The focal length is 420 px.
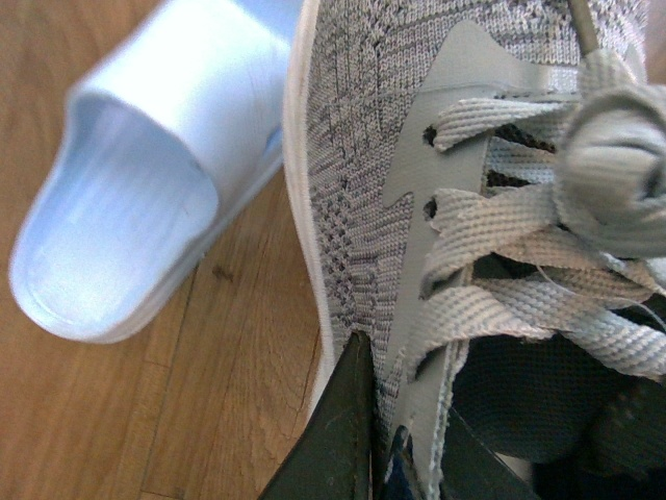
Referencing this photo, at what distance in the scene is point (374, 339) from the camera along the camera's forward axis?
8.3 centimetres

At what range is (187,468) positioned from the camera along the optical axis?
25.0 centimetres

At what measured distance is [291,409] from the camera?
0.25 meters

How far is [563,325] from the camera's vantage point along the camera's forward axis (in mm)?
66

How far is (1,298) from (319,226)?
0.23m

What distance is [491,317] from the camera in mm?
62

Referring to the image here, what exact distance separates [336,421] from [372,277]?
0.03 meters

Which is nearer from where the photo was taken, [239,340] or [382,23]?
[382,23]

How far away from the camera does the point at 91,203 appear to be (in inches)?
8.52

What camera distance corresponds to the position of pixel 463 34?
0.08 metres

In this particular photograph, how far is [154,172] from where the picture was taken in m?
0.22

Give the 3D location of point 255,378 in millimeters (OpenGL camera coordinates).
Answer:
(-46, -73, -247)

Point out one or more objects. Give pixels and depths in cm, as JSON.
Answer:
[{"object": "slipper", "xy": [136, 208], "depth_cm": 21.8}]

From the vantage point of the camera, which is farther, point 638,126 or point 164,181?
point 164,181

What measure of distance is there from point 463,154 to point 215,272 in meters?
0.19

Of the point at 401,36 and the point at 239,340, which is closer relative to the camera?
the point at 401,36

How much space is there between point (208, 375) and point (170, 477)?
0.07 m

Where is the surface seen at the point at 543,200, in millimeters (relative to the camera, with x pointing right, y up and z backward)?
(33, 9, -65)
